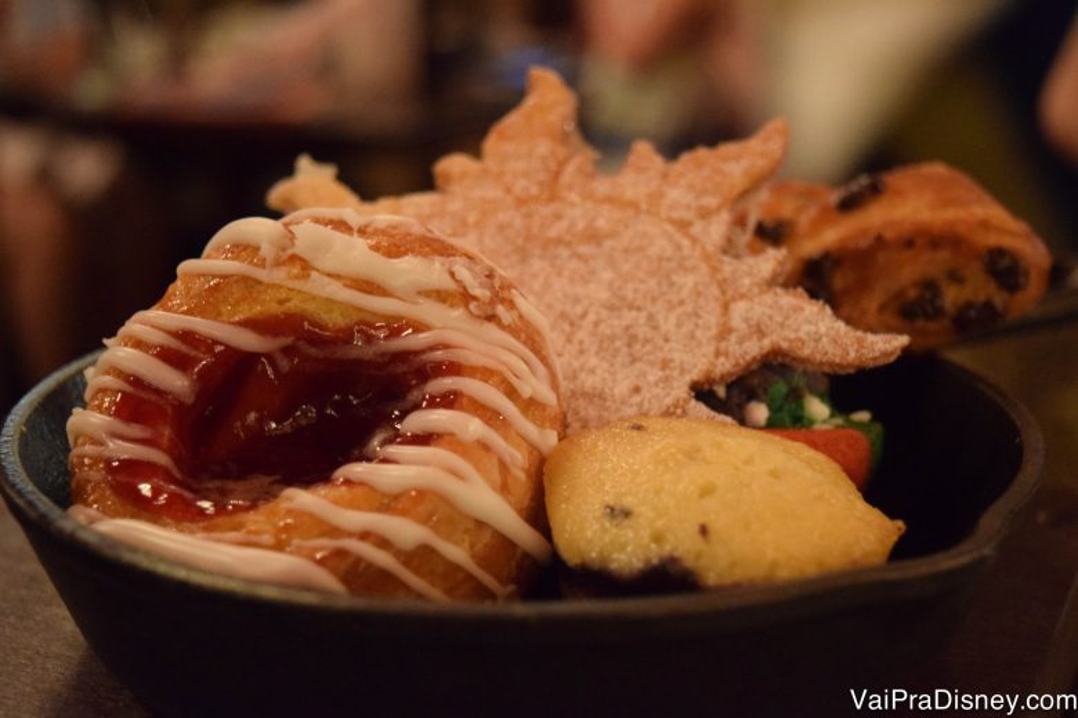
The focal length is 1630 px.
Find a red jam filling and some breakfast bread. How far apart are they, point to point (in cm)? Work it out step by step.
Red jam filling: at (267, 423), depth ≈ 28.0 cm
Breakfast bread: at (329, 413), depth ≈ 28.2 cm
Offset in the image plane ≈ 1.1 cm
Depth offset = 28.2 - 28.0 = 0.2 cm
Distance = sqrt(offset in the image plane^2 + depth offset^2) = sqrt(1.1^2 + 0.2^2) = 1.1 cm
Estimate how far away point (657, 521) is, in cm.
25.4
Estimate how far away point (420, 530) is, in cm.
25.4
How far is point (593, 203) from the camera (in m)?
0.353
